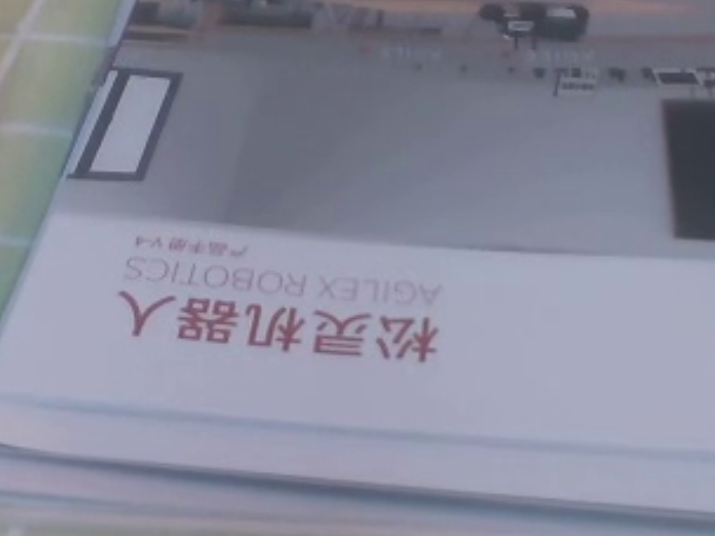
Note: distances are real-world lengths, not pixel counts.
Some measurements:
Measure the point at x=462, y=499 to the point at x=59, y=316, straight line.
0.090 m
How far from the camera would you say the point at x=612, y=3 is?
0.371 m
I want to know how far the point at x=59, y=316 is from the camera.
0.289 m
